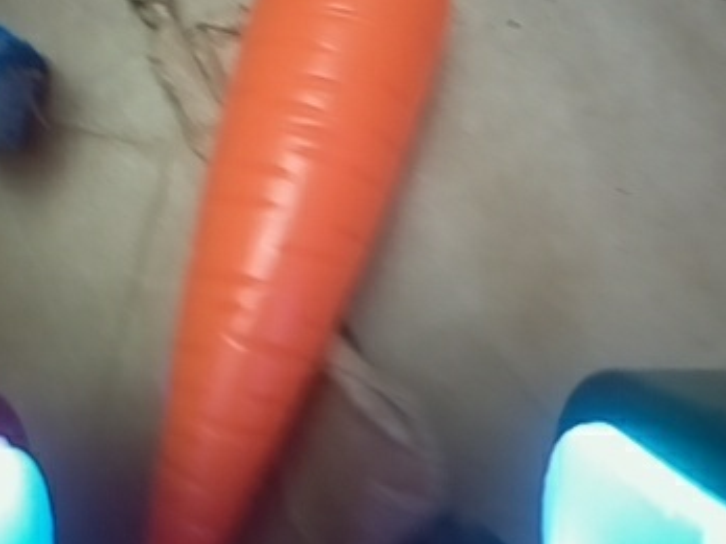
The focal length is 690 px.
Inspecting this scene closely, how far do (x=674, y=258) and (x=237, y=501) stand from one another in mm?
82

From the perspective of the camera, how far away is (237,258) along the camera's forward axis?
8.6 centimetres

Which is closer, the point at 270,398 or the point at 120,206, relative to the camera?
the point at 270,398

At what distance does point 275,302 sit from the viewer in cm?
8.7

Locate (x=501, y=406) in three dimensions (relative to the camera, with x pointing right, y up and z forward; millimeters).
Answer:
(23, -22, 119)

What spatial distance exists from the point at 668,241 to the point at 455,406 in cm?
4.5

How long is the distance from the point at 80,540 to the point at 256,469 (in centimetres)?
4.7

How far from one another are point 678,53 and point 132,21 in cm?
9.5

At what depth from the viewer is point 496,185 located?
11.9 centimetres

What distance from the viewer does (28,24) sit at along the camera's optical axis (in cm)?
11.0

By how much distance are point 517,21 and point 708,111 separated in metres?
0.04

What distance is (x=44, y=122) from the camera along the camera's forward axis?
111 millimetres

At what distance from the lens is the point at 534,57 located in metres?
0.12

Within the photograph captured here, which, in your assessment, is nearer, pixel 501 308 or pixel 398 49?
pixel 398 49

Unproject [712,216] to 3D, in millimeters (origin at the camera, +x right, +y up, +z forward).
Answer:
(59, 9, 122)

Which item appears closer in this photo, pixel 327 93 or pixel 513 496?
pixel 327 93

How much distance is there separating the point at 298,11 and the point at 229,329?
0.04 m

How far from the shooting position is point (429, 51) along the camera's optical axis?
98 millimetres

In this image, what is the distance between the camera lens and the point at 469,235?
0.12 meters

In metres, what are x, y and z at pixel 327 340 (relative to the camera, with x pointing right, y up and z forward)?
(-0.005, -0.009, 0.092)

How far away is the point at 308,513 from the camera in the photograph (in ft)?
0.33
